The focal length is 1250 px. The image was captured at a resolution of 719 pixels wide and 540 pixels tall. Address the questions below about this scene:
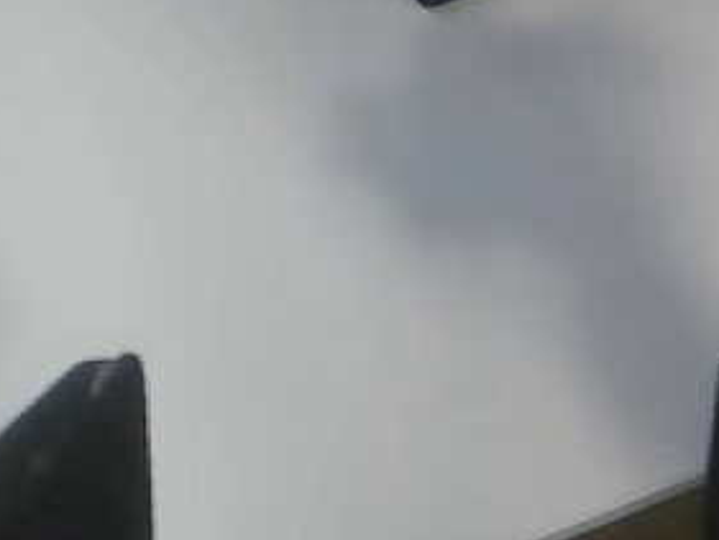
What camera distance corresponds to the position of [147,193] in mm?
380

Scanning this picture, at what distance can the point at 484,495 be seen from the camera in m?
0.346

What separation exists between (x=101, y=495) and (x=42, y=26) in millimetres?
323

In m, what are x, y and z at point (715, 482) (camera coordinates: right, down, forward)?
(0.033, 0.020, 0.120)

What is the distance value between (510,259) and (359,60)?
0.273 ft

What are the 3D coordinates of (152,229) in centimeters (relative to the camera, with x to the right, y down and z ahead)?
(-6.1, -1.2, 37.5)

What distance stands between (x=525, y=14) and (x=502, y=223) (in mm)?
79

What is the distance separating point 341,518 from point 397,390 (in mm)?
38

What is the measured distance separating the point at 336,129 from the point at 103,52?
0.079 meters

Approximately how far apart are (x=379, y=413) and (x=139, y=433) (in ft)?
0.786

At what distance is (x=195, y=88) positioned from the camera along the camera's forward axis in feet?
1.298

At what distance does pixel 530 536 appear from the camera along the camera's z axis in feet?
1.122

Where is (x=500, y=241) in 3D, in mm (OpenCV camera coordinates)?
(42, -8, 377)

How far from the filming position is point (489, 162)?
38.7cm

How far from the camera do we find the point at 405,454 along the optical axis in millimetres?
349

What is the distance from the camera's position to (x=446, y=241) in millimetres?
376

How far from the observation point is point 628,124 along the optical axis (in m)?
0.394

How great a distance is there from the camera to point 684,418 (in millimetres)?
356
